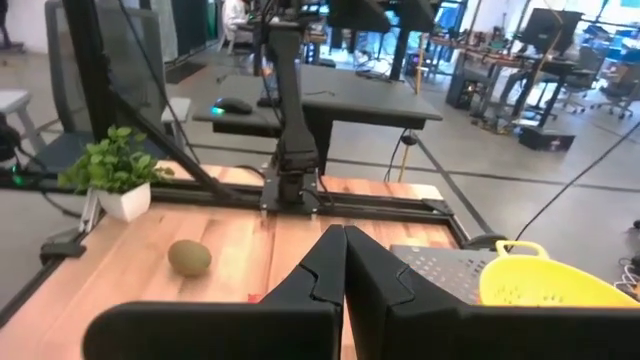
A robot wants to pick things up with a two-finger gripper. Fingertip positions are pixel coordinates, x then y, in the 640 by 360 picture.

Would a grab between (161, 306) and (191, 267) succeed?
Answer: No

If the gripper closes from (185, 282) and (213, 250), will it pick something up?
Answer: Yes

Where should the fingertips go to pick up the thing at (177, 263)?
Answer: [[164, 258], [216, 265]]

